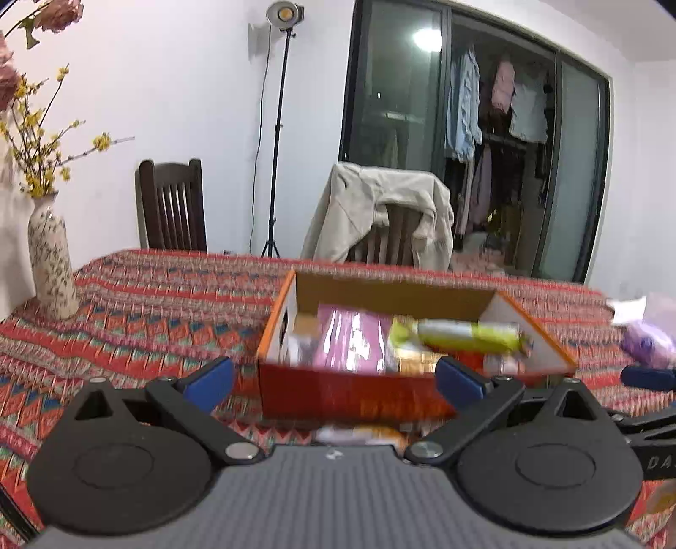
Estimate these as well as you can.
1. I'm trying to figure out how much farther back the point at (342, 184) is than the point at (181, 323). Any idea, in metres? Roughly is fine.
0.8
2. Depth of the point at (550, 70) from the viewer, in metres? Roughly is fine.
2.0
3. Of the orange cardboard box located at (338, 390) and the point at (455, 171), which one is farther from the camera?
point at (455, 171)
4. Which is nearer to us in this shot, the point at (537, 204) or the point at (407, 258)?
point at (407, 258)
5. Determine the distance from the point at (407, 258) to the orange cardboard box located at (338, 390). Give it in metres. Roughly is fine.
1.1
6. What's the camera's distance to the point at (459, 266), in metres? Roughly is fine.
3.3
